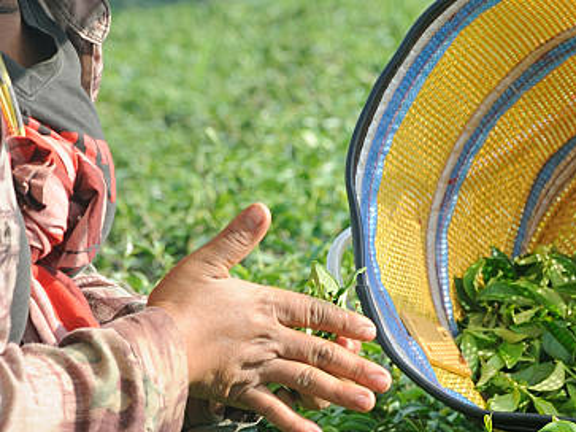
What is the depth value of the pink scarf at 57,226?
A) 5.7ft B) 2.5ft C) 3.8ft
Answer:
C)
Estimate how far from the lens the camouflage sleeve at 130,304 is.
A) 8.7ft B) 1.9ft C) 4.1ft
Answer:
C)
Is it the spot at pixel 38,83 or the spot at pixel 402,170 that's farther from the camera?
A) the spot at pixel 402,170 B) the spot at pixel 38,83
Answer:
A)
Kindly provide the distance between the pink scarf at 57,226 and the camouflage sleeve at 130,304.
A) 0.2ft B) 0.4ft
Answer:
B)
Is the spot at pixel 503,235 in excess of 2ft from the lens?
A) No B) Yes
Answer:
B)
Work out how far the spot at pixel 38,83 is from the spot at pixel 503,235.
A) 1.9ft B) 1.0ft C) 3.8ft
Answer:
A)
does the camera sit more than 3ft from the spot at pixel 413,229
A) Yes B) No
Answer:
A)
